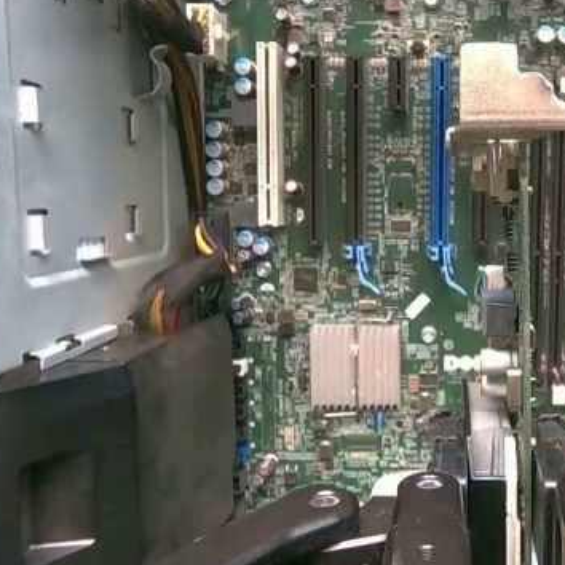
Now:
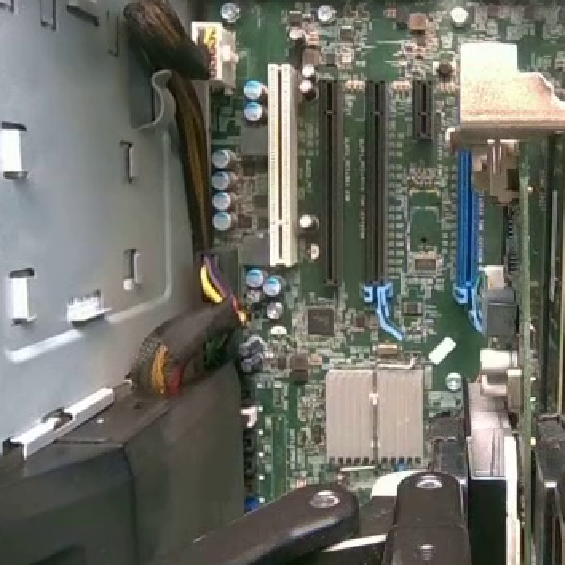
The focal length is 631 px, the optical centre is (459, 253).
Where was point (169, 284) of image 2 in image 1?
[167, 242]
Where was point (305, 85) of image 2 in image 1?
[290, 61]
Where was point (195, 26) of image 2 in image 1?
[190, 6]
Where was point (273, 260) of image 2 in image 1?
[262, 221]
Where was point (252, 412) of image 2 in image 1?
[243, 363]
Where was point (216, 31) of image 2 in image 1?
[208, 11]
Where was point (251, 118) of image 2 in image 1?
[241, 92]
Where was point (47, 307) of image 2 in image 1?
[59, 244]
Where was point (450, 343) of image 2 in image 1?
[425, 299]
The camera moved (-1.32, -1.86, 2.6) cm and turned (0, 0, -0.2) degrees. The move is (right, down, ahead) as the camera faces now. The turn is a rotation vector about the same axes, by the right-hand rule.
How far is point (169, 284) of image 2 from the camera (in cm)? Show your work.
Same point in image 1: (167, 242)
Lens distortion: small
With the camera's turn undone = (167, 242) rotated by (0, 0, 0.2) degrees = (167, 241)
Parallax in y = 241 − 284 = -43 px
Pixels from centre = 241 − 253 = -12 px
Depth = (focal length × move down − pixels from centre × move ahead) / parallax = (631 × (-1.86) − (-12) × 2.6) / (-43) = (-1173.66 − (-31.2)) / (-43) = -1142.46 / (-43) = 26.6 cm
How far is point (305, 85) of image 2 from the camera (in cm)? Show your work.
Same point in image 1: (290, 61)
Lens distortion: small
With the camera's turn undone = (290, 61) rotated by (0, 0, 0.2) degrees = (291, 60)
Parallax in y = 60 − 85 = -25 px
Pixels from centre = 60 − 253 = -193 px
Depth = (focal length × move down − pixels from centre × move ahead) / parallax = (631 × (-1.86) − (-193) × 2.6) / (-25) = (-1173.66 − (-501.8)) / (-25) = -671.86 / (-25) = 26.9 cm
